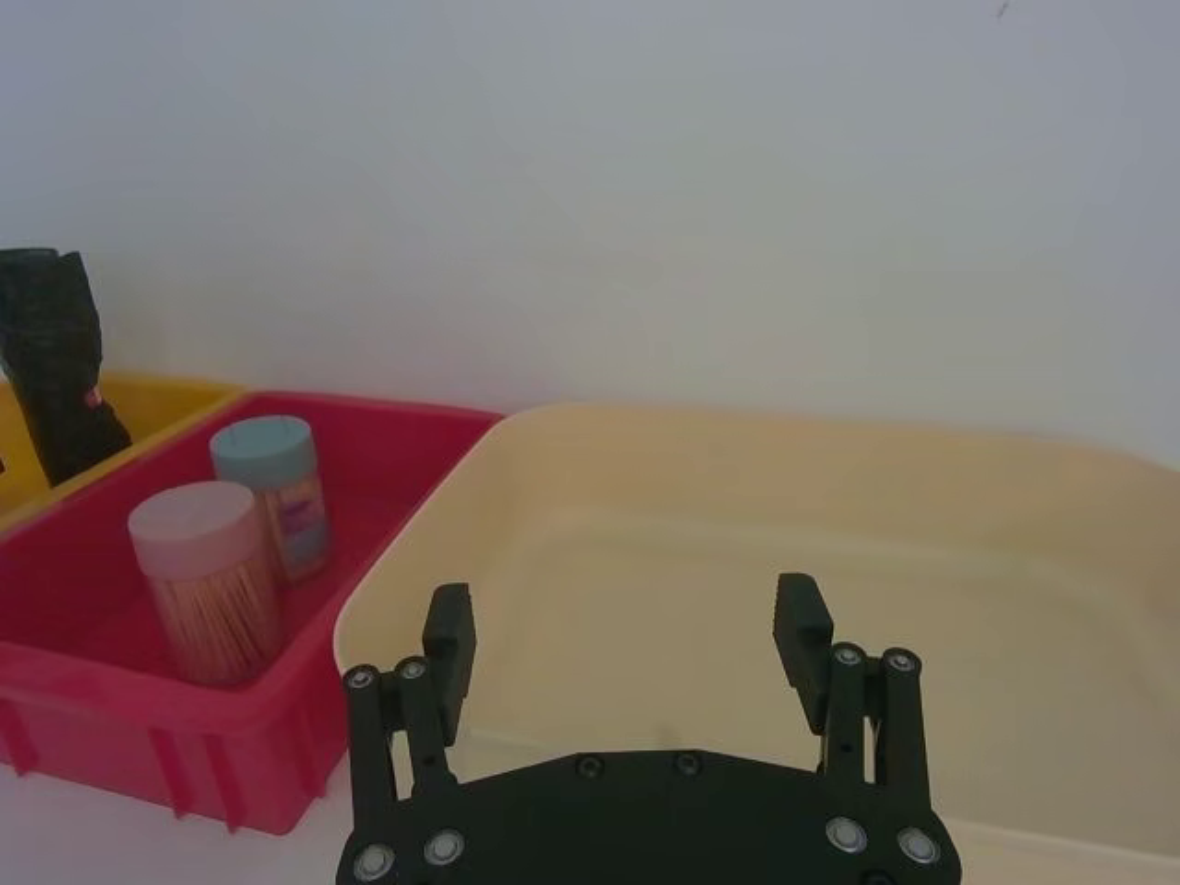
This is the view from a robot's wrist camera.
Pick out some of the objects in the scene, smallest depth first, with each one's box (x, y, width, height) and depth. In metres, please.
red plastic bin: [0, 393, 500, 440]; 0.238 m
pink lid toothpick container: [129, 481, 153, 205]; 0.299 m
blue lid toothpick container: [210, 415, 120, 166]; 0.363 m
black plastic object: [0, 249, 131, 236]; 0.405 m
beige plastic bin: [336, 406, 844, 479]; 0.417 m
yellow plastic bin: [0, 374, 242, 159]; 0.489 m

